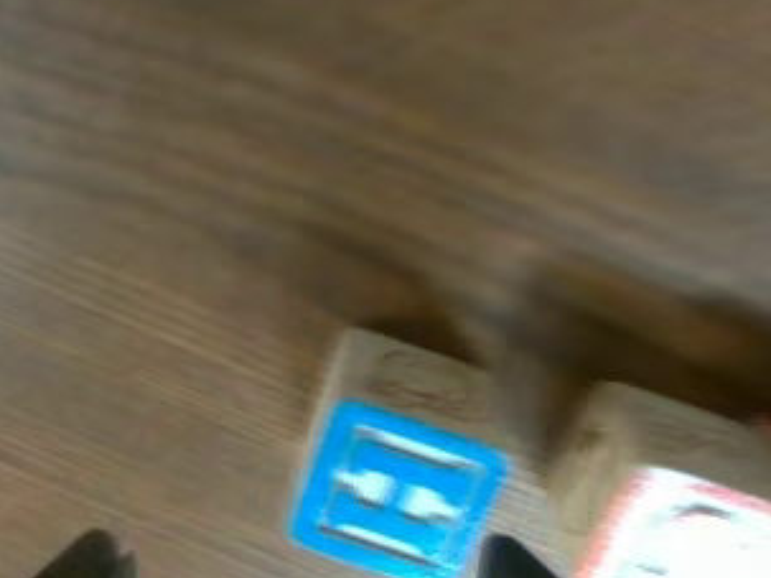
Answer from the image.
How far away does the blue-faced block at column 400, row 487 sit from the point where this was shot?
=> 0.133 metres, roughly.
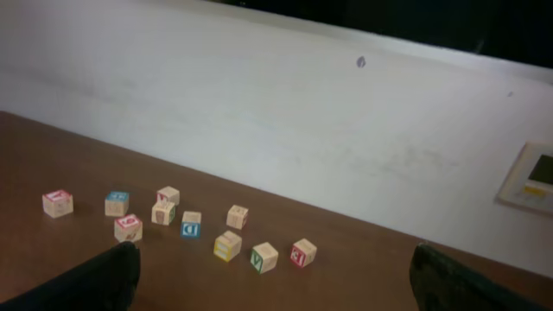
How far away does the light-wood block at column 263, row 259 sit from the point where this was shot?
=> 0.418 metres, roughly.
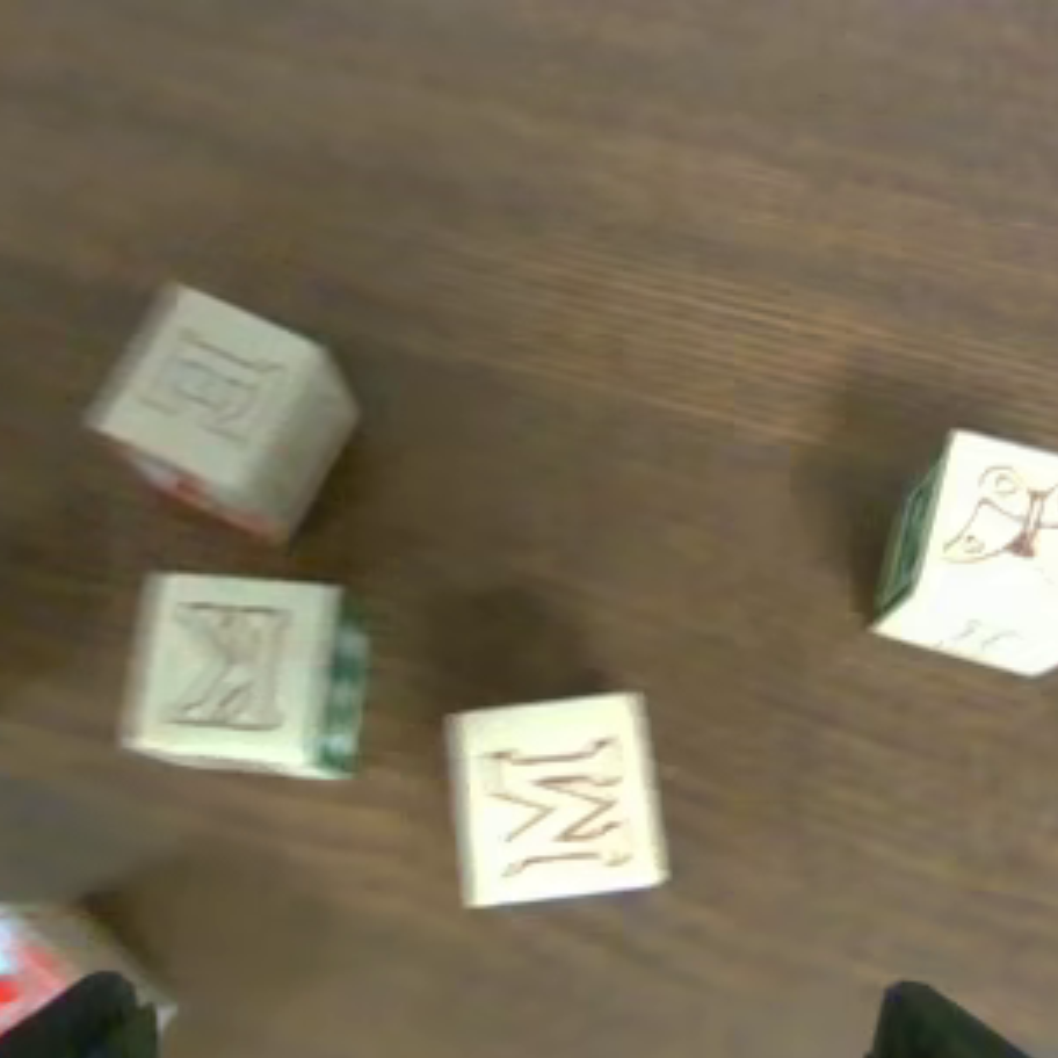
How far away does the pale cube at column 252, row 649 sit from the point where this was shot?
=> 0.186 metres, roughly.
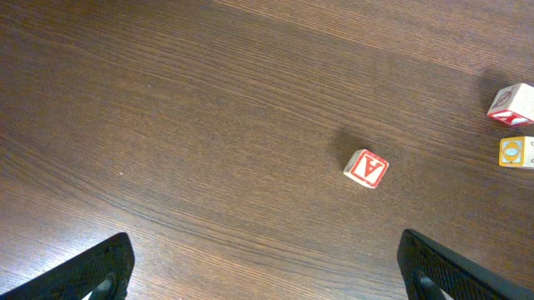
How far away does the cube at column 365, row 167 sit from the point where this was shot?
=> 0.271 metres, roughly.
